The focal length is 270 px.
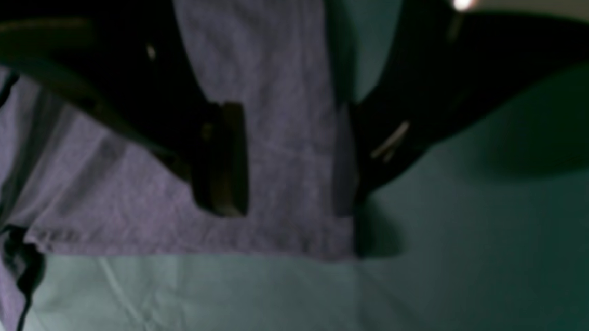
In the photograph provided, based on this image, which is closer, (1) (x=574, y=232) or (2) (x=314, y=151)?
(1) (x=574, y=232)

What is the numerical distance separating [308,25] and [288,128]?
0.213ft

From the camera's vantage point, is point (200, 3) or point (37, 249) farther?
point (37, 249)

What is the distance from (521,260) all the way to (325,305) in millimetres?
90

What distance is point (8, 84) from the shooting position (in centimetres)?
40.5

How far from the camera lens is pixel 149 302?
0.698ft

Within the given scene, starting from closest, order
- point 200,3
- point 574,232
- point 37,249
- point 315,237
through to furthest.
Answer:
point 574,232, point 315,237, point 200,3, point 37,249

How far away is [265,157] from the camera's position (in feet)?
0.568

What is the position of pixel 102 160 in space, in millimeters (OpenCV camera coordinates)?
(-186, -4, 260)

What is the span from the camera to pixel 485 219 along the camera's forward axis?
0.122m

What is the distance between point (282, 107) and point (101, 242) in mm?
217

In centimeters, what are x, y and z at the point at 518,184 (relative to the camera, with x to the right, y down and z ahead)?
(9.2, 0.8, 11.8)

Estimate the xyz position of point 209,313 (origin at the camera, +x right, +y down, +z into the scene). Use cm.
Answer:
(-5.9, 10.2, 18.4)

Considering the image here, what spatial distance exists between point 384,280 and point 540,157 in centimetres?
8.4

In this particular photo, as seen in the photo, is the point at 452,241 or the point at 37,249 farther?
the point at 37,249

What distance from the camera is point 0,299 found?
1.043 ft

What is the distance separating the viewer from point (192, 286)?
0.194m

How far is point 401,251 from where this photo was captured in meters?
0.134

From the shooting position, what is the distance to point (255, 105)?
18.2 cm

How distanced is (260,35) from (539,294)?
0.201 meters

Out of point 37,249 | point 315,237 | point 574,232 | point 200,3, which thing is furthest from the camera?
point 37,249

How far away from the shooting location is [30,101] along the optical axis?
36.0 centimetres

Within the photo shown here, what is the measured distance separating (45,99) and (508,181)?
0.464 meters
